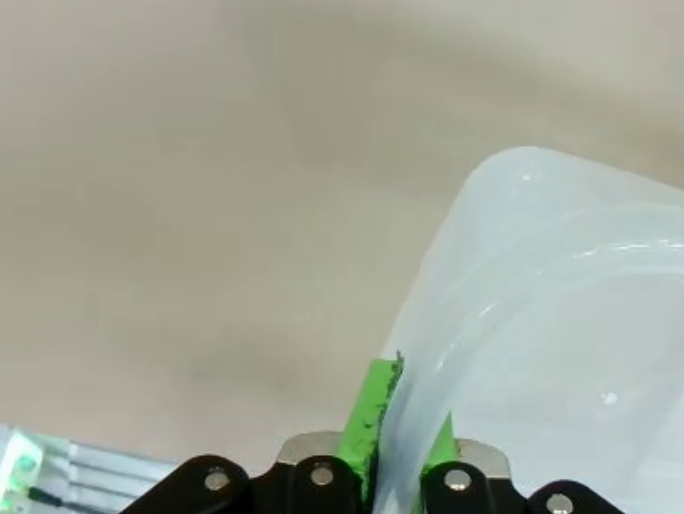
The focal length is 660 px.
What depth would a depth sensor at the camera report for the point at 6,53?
around 0.300 m
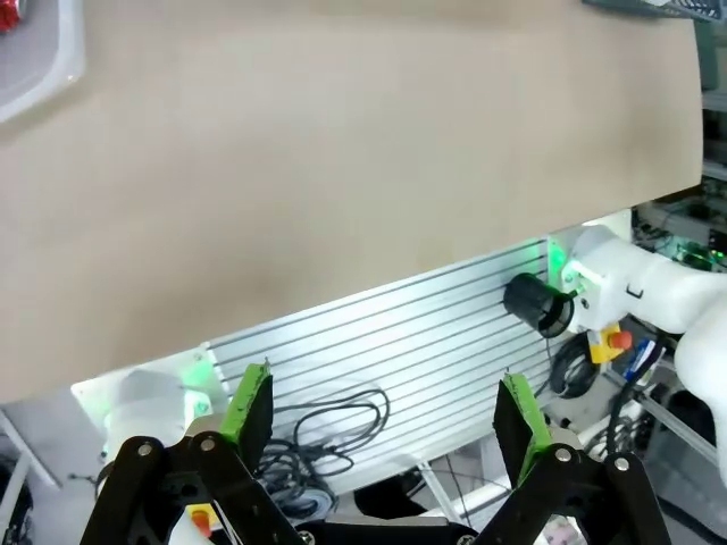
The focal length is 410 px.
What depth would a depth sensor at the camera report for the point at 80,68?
around 0.280 m
